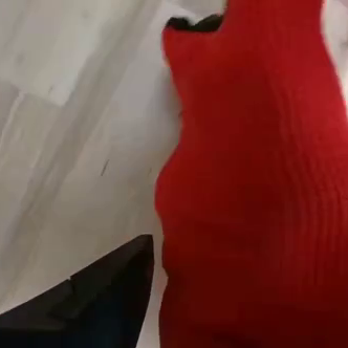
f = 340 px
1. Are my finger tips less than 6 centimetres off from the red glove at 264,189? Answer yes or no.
yes
